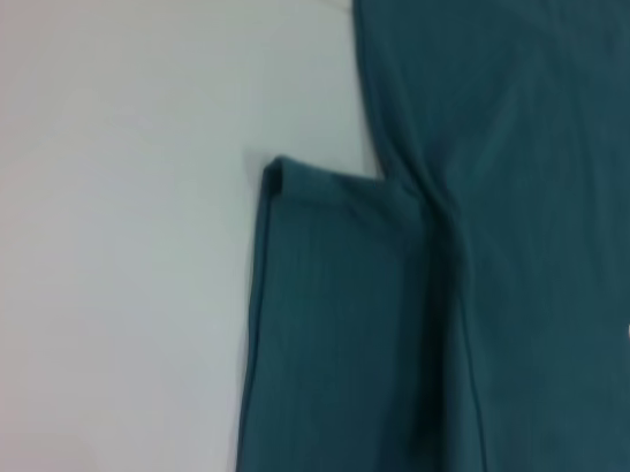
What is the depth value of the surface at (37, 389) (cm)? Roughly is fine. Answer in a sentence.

The estimated depth of the surface at (37, 389) from the camera is 22 centimeters.

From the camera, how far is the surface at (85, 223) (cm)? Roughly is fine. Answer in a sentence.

In camera coordinates, the surface at (85, 223) has a depth of 25 centimeters.

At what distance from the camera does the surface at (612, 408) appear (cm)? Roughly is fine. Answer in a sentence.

Seen from the camera, the surface at (612, 408) lies at a depth of 36 centimeters.

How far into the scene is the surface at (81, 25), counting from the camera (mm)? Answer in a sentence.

Seen from the camera, the surface at (81, 25) lies at a depth of 290 millimeters.

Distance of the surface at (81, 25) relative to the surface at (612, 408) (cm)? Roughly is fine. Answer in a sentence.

The actual distance between the surface at (612, 408) and the surface at (81, 25) is close to 31 centimeters.

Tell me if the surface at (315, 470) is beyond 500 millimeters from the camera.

No

